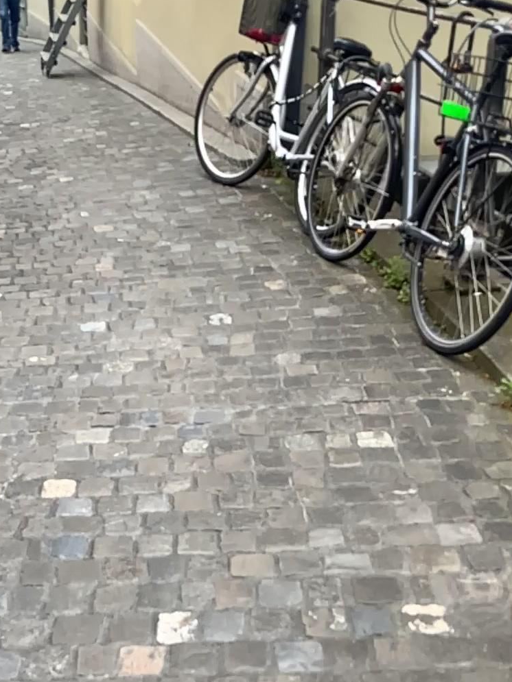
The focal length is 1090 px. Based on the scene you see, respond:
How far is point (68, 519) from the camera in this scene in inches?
105

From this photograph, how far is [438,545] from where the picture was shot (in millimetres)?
2562

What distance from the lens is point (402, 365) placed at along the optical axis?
3.56 meters

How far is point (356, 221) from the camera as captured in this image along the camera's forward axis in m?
4.46

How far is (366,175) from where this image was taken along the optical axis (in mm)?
4452

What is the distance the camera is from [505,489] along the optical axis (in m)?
2.80

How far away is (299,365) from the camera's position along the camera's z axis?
358cm

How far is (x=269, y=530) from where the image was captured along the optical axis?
2636 millimetres

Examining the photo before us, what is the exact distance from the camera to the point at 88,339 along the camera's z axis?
12.6ft

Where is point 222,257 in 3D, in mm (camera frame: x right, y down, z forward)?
(-144, -359, 4686)
